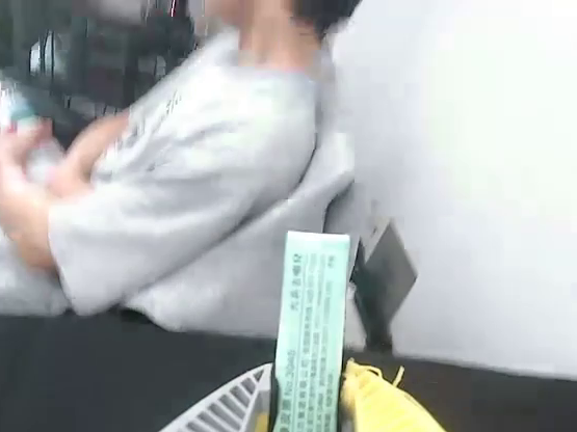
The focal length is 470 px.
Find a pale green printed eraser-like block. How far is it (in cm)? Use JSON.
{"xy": [312, 343], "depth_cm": 11.8}
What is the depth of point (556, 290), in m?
0.794
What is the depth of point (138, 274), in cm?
54.4
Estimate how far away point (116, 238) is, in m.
0.556
